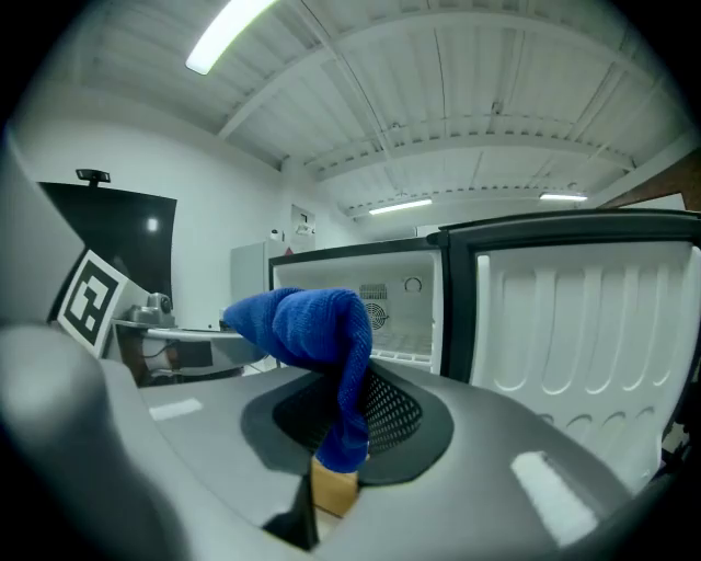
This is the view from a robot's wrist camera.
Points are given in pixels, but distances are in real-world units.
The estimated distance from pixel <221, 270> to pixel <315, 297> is 177.3 centimetres.
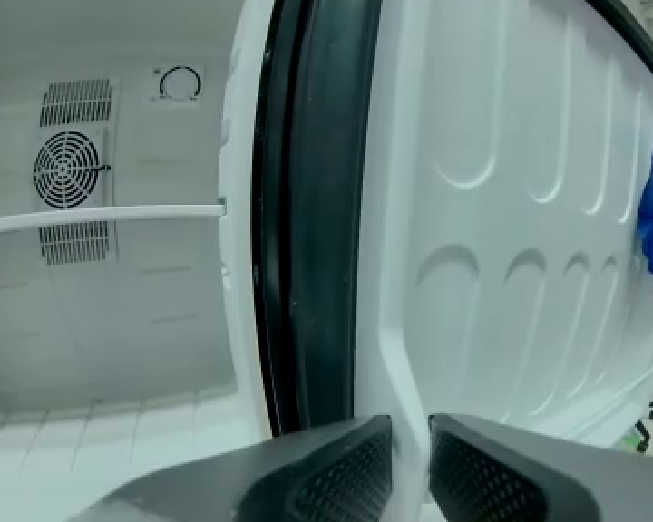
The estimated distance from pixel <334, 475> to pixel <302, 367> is 5.1 centimetres.
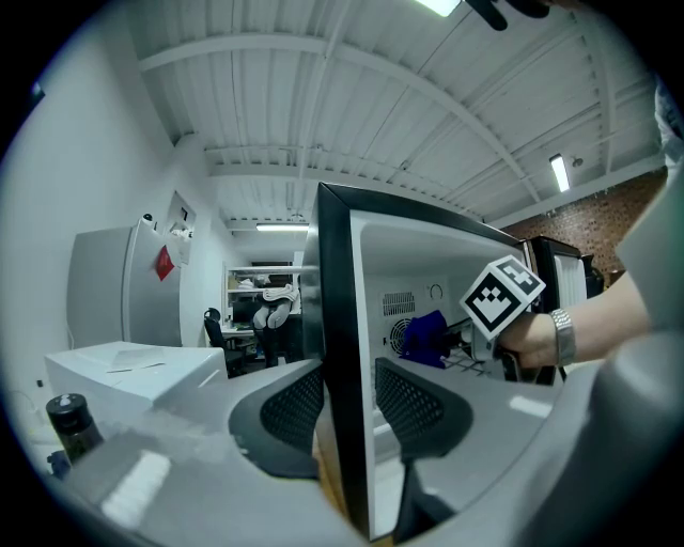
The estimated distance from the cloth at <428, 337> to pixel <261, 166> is 251.9 centimetres.
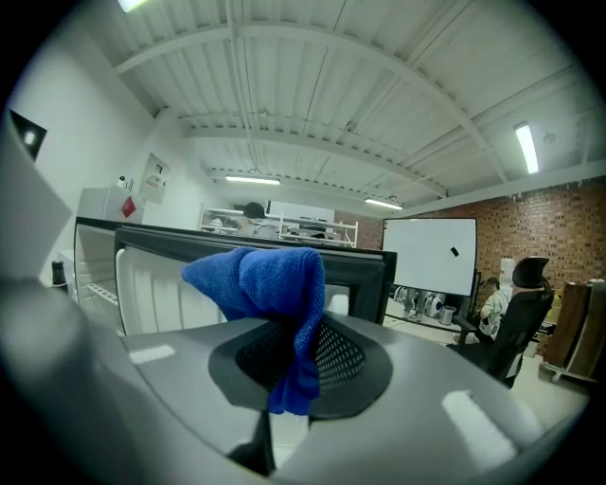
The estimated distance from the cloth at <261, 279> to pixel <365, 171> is 311.7 centimetres.
